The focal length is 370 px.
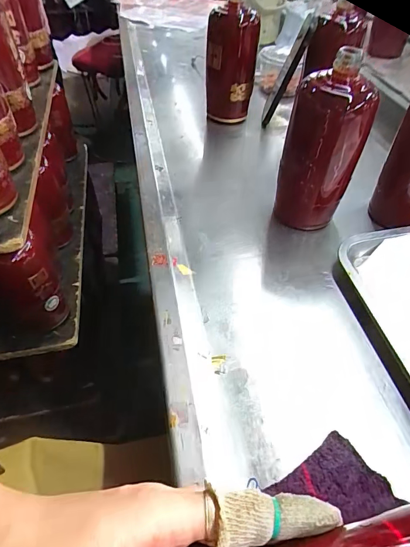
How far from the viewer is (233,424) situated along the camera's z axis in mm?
300

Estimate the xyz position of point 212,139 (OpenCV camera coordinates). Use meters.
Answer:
(0.015, -0.253, 0.701)

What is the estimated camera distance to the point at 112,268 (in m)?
1.298

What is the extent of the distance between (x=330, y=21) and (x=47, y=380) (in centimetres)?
80.6

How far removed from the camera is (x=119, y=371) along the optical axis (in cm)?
76.6

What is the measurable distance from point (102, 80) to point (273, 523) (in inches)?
75.66

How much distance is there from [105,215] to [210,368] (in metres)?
1.180

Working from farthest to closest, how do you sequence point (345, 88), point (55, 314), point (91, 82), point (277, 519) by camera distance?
point (91, 82), point (55, 314), point (345, 88), point (277, 519)

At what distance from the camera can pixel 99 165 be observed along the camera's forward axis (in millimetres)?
1625

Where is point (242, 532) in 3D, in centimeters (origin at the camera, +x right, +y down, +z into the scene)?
(1.7, 11.6, 16.7)

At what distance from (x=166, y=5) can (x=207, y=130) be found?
1.053 metres

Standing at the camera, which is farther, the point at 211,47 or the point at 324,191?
the point at 211,47

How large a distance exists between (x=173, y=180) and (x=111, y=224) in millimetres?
839

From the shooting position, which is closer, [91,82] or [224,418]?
[224,418]

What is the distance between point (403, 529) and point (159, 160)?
0.530m

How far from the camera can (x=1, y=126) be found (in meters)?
0.471

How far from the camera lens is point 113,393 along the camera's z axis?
73.4 centimetres

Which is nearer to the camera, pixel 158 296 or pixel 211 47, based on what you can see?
pixel 158 296

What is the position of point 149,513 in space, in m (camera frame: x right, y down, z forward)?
(-0.025, 0.107, 0.166)

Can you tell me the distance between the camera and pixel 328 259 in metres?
0.439

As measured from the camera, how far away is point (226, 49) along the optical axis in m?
0.633

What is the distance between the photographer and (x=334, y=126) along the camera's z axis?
0.376 metres

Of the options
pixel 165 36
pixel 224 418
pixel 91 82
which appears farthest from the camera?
pixel 91 82
